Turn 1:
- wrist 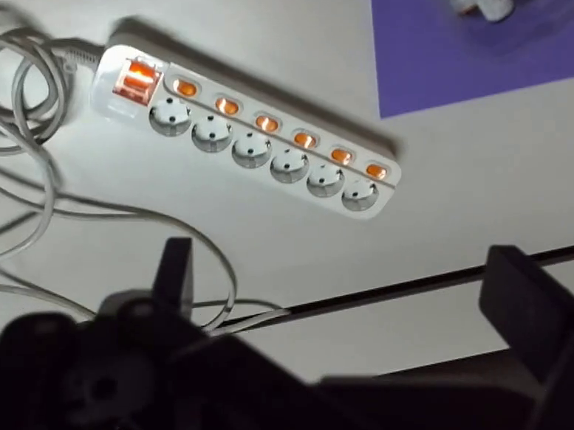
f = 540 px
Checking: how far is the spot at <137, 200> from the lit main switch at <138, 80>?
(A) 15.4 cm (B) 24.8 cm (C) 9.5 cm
(A) 15.4 cm
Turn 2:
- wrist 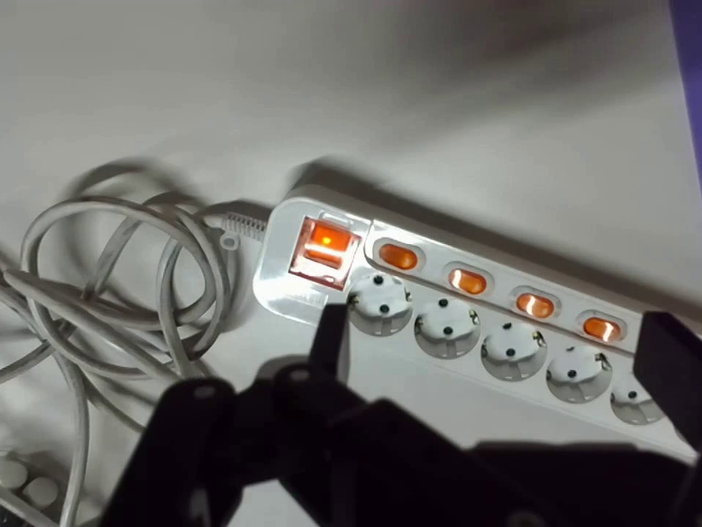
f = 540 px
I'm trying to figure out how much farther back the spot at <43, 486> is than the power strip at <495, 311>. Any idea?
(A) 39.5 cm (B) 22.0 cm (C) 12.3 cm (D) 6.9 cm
(C) 12.3 cm
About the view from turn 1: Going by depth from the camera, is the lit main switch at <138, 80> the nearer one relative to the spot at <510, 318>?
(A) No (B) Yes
(A) No
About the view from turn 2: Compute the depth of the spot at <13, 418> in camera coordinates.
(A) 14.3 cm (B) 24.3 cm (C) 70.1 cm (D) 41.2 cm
(D) 41.2 cm
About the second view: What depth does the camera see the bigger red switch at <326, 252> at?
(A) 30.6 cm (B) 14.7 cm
(A) 30.6 cm
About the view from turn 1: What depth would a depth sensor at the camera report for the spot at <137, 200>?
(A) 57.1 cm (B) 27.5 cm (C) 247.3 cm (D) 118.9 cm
(A) 57.1 cm
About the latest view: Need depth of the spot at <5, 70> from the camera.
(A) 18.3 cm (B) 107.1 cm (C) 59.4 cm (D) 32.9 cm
(D) 32.9 cm
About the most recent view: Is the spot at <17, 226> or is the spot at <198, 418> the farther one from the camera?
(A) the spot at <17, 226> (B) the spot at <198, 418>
(A) the spot at <17, 226>
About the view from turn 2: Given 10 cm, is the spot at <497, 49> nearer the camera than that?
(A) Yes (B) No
(B) No
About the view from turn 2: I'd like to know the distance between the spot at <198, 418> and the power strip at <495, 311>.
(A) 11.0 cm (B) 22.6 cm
(B) 22.6 cm
